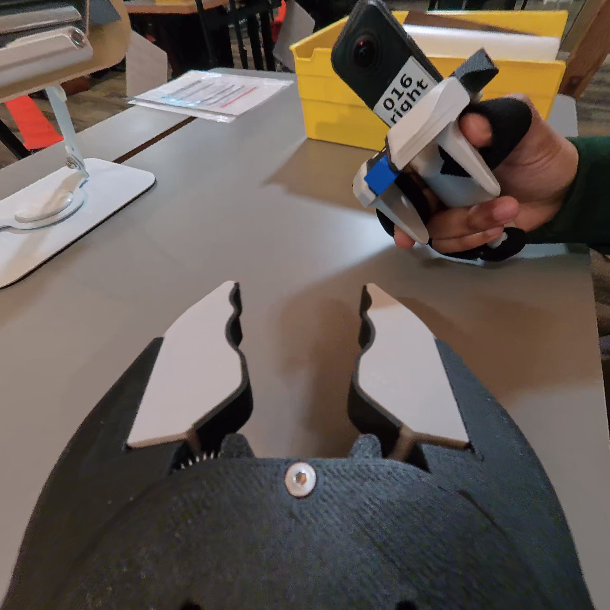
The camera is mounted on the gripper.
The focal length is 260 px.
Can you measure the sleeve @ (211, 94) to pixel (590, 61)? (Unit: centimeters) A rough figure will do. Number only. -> 268
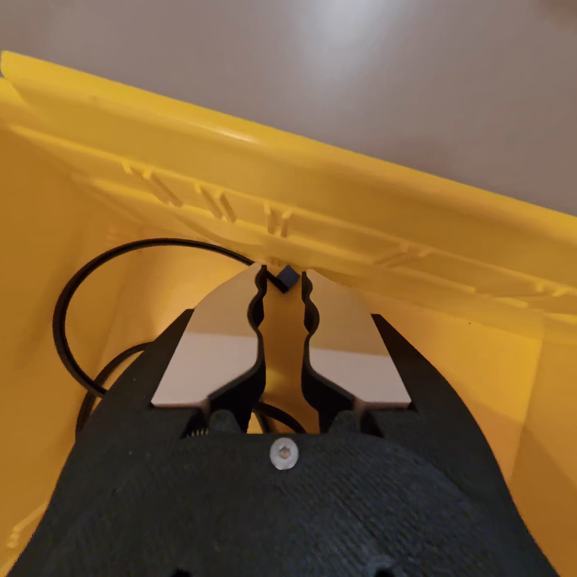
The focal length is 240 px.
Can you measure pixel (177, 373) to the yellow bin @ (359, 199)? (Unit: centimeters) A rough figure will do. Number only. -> 7
